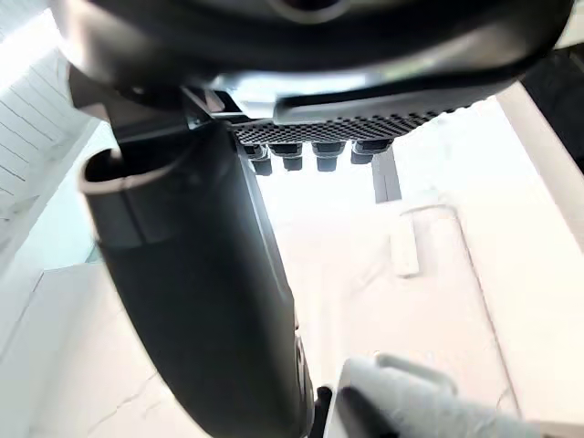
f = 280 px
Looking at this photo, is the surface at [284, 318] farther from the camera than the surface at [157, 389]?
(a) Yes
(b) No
b
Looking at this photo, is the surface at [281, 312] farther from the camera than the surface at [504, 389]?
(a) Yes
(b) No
b
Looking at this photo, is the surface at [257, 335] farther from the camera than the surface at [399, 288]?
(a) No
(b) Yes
a
